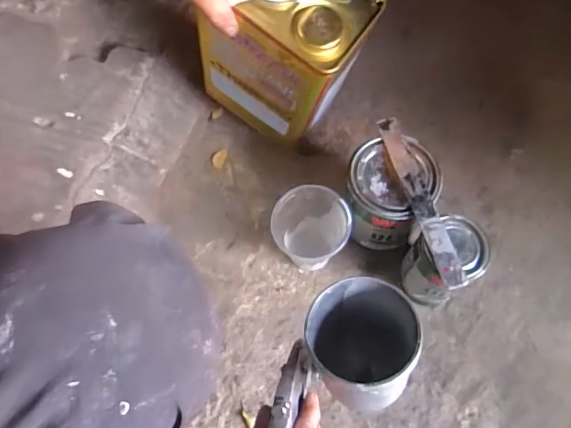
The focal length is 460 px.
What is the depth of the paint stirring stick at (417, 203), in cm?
49.5
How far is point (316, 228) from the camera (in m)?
0.522
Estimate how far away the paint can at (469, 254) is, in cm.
53.0
